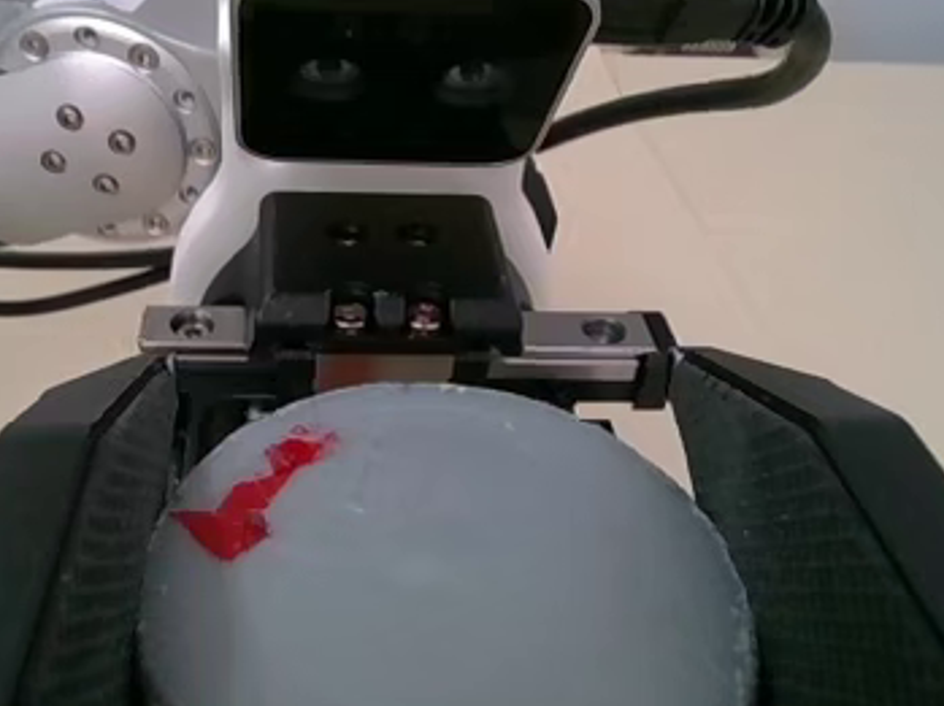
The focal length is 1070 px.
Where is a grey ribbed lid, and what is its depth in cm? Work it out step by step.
Position in the image: (450, 631)
Edge pixels: (144, 662), (753, 662)
Size in the image = 753 − 144 = 609 px
Real size ≈ 4.4 cm
Depth = focal length × real size / size in the image = 1070 × 4.4 / 609 = 7.7 cm
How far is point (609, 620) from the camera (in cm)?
7.9
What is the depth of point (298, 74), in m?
0.13
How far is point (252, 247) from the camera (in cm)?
15.8
